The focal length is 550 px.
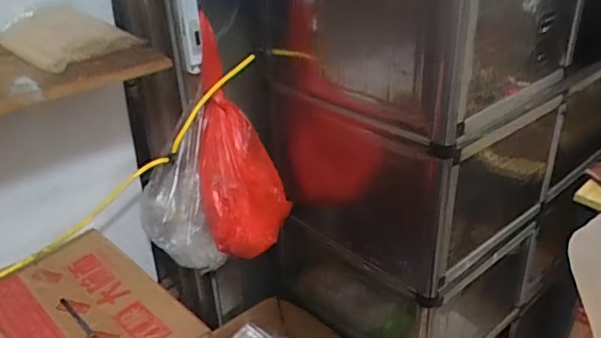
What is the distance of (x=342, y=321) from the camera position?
1.222 meters

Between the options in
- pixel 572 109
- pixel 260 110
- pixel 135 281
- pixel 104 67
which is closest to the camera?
pixel 104 67

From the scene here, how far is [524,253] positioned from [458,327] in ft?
0.781

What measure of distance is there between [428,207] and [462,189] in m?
0.348

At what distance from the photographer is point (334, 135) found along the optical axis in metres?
0.938

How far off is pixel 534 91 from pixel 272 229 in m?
0.523

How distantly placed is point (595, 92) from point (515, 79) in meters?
0.230

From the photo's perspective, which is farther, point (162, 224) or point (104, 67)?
point (162, 224)

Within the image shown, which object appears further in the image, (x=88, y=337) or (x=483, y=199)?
(x=483, y=199)

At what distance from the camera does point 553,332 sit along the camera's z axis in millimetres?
1490

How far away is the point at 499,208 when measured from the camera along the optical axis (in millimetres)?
1003

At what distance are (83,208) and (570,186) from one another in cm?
103.1

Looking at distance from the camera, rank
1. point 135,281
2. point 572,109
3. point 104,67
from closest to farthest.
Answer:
point 104,67
point 135,281
point 572,109

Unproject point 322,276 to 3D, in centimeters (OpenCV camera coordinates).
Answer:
(4.9, 23.5, 119.5)

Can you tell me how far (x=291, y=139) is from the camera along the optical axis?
1038 mm

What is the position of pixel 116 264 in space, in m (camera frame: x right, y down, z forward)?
(-0.307, 0.159, 0.914)

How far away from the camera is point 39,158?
3.300ft

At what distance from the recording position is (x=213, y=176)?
0.905 meters

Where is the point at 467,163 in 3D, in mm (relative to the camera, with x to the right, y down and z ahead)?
(257, -9, 841)

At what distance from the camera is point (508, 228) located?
1047 mm

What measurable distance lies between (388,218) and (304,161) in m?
0.302

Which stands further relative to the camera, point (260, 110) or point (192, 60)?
point (260, 110)

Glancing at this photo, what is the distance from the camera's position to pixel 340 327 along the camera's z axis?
1.224 m
